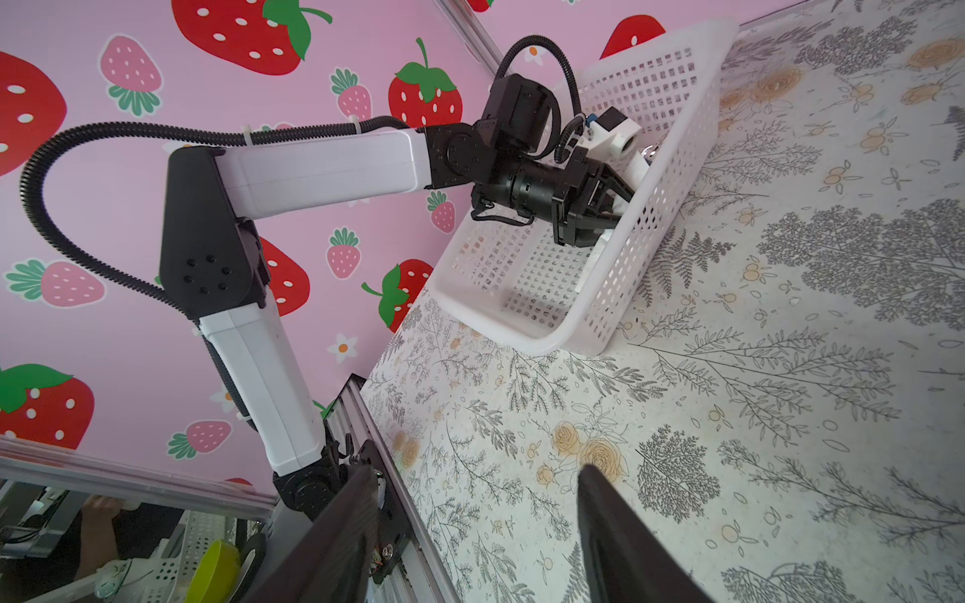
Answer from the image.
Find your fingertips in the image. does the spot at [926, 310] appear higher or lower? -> higher
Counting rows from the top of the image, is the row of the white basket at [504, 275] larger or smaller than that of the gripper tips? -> smaller
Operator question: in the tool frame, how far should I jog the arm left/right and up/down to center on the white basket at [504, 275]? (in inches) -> right by 2 in, down by 5 in
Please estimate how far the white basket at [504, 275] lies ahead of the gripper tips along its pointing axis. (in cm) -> around 41 cm
